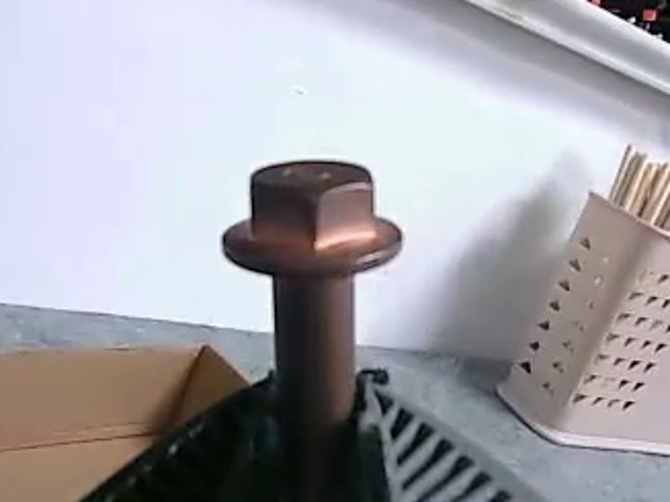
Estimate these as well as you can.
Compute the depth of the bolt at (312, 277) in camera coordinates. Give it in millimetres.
117
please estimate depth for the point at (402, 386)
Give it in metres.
0.625
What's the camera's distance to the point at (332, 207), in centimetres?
11.7
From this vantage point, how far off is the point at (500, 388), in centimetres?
68.6
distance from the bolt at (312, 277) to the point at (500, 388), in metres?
0.592
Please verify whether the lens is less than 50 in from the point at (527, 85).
yes
